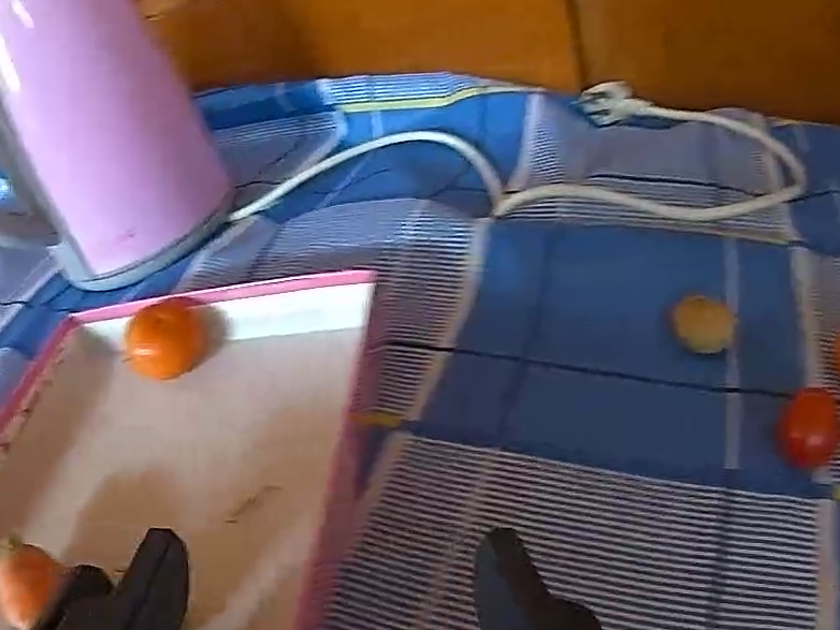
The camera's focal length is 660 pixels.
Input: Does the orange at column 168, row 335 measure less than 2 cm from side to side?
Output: no
